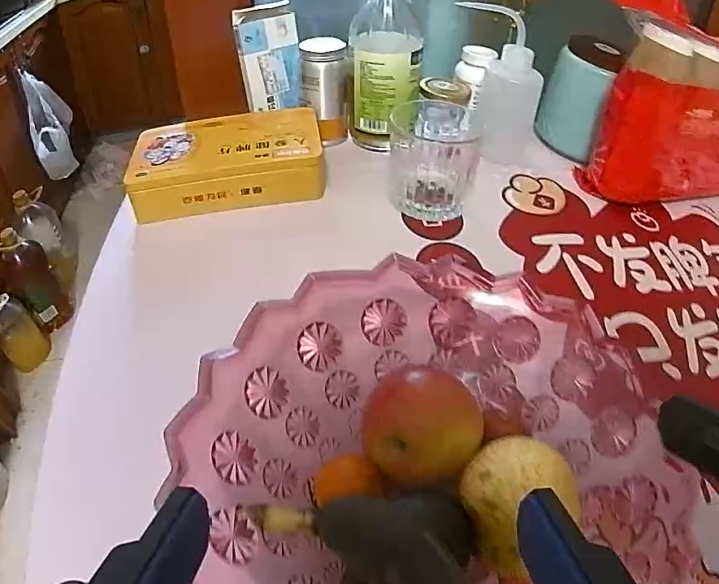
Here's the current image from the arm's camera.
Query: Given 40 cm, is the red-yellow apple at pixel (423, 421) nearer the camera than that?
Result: yes
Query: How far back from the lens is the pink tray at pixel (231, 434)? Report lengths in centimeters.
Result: The pink tray at pixel (231, 434) sits about 25 cm away.
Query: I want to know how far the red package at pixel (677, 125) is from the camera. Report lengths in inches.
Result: Around 16 in.
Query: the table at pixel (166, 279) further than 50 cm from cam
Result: no
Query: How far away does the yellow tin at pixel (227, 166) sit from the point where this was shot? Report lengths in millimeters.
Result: 421 mm from the camera.
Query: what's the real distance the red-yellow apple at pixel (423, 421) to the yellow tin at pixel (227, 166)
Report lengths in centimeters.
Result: Best guess: 29 cm.
